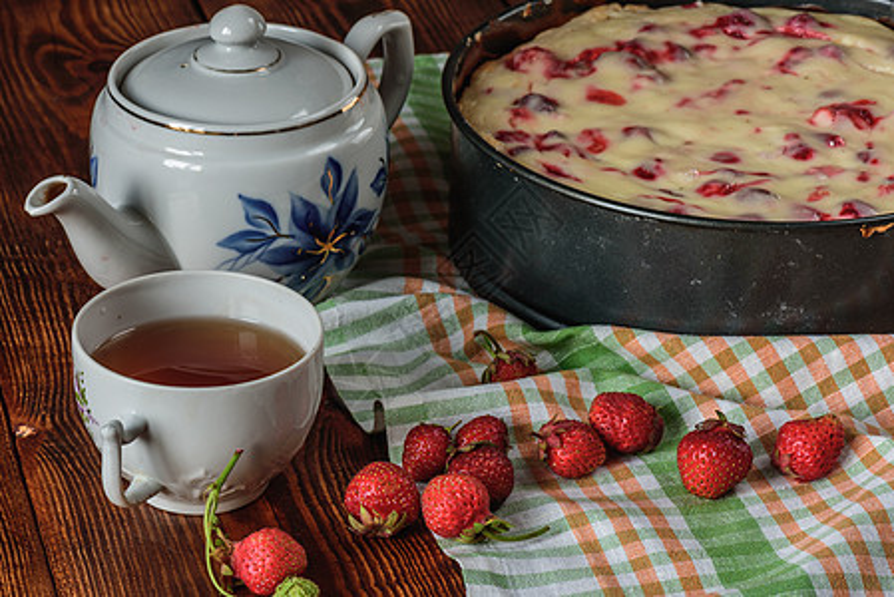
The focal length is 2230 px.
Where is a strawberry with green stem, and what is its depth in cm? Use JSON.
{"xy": [713, 456], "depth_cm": 87.7}
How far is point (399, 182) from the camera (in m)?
1.11
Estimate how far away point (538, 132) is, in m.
1.04
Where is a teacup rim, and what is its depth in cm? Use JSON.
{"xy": [192, 275], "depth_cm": 89.0}
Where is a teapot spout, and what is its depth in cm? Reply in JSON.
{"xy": [100, 231], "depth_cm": 93.9}
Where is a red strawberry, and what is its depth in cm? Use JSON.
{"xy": [464, 510], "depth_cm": 84.9}
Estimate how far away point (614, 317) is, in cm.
97.7
